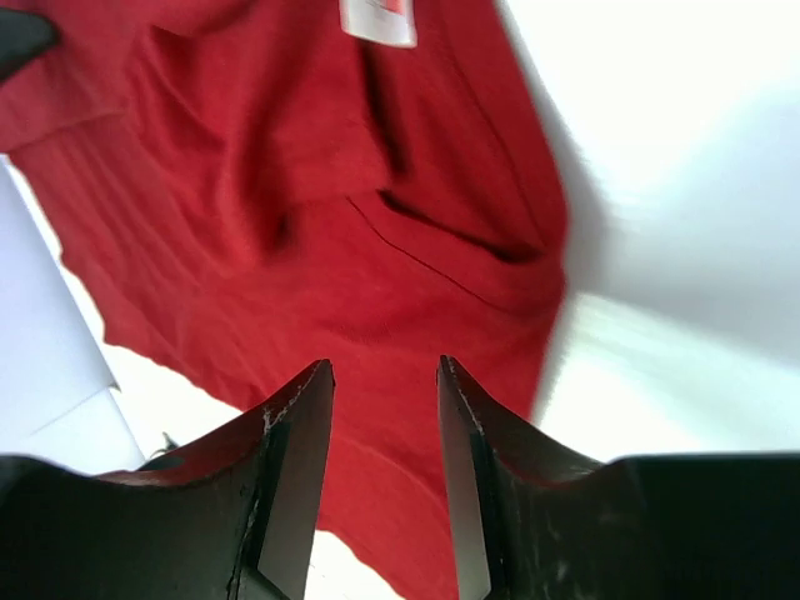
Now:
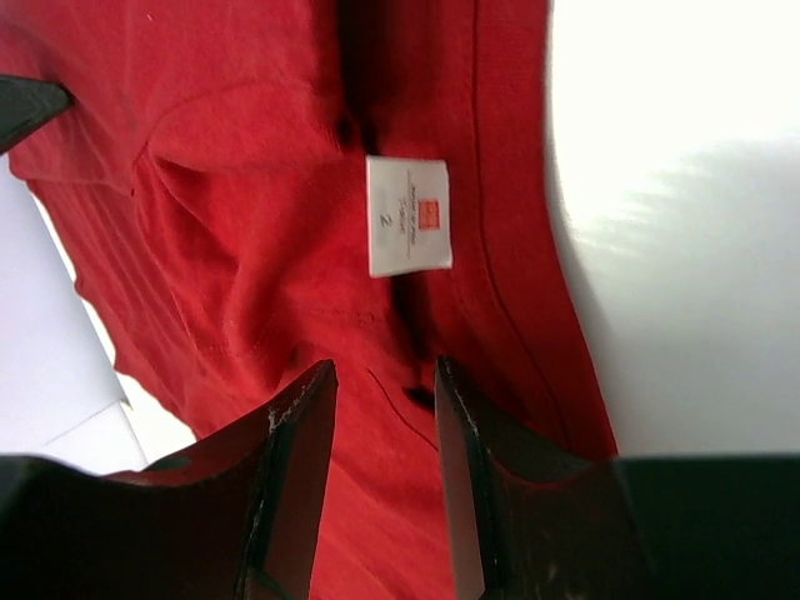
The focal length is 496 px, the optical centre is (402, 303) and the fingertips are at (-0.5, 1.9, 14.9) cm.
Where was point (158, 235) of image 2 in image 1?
[151, 135]
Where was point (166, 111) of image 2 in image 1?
out of view
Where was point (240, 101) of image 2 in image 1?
out of view
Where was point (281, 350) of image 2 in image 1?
[272, 213]
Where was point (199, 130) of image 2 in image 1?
out of view
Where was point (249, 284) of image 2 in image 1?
[239, 144]
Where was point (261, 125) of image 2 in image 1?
out of view
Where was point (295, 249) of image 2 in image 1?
[280, 84]
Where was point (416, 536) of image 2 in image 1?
[406, 372]
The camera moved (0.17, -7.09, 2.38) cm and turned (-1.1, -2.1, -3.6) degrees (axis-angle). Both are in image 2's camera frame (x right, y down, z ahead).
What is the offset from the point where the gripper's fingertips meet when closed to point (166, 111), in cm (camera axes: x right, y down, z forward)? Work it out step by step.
Match in image 1: out of view, so can't triangulate
Depth ≈ 17.7 cm
Right of the camera = (x − centre x) × depth / focal length = (166 − 402) × 17.7 / 496 = -8.4 cm
Down from the camera = (y − centre y) × depth / focal length = (111 − 303) × 17.7 / 496 = -6.9 cm
Offset = (right, down, depth) − fingertips = (-8.4, -6.9, 17.7) − (-0.5, 1.9, 14.9) = (-7.9, -8.8, 2.8) cm
Between the fingers? no
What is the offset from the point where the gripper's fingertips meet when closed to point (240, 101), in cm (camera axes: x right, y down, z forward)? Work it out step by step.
Match in image 1: out of view, so can't triangulate
Depth ≈ 13.8 cm
Right of the camera = (x − centre x) × depth / focal length = (240 − 402) × 13.8 / 496 = -4.5 cm
Down from the camera = (y − centre y) × depth / focal length = (101 − 303) × 13.8 / 496 = -5.6 cm
Offset = (right, down, depth) − fingertips = (-4.5, -5.6, 13.8) − (-0.5, 1.9, 14.9) = (-4.0, -7.5, -1.1) cm
Between the fingers? no
